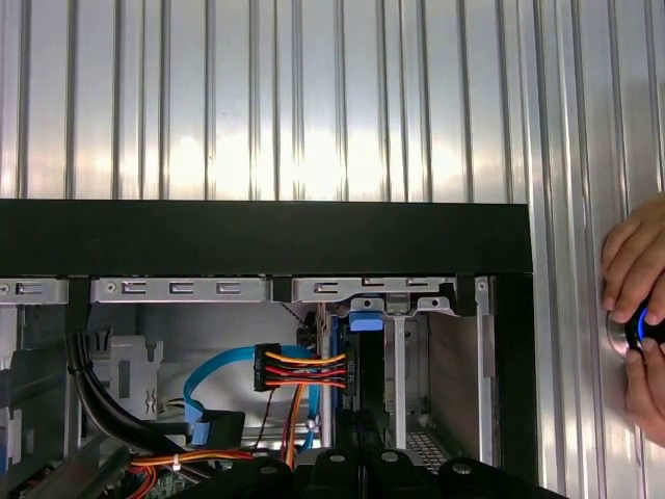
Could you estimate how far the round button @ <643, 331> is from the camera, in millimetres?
Around 368 mm.
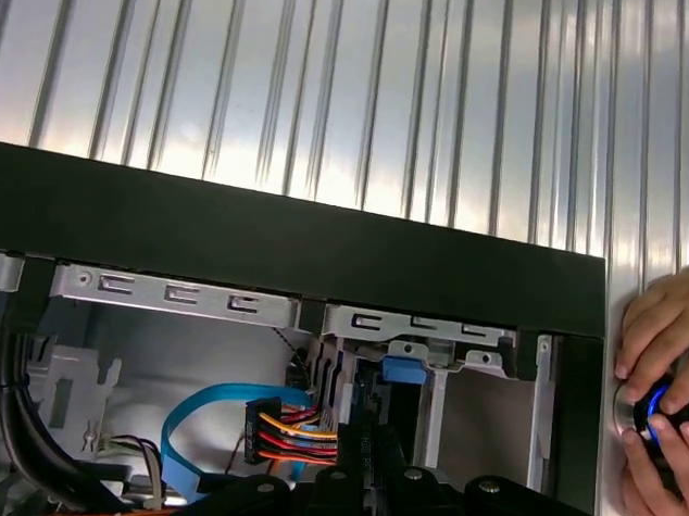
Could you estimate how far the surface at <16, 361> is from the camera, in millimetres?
Around 165 mm.
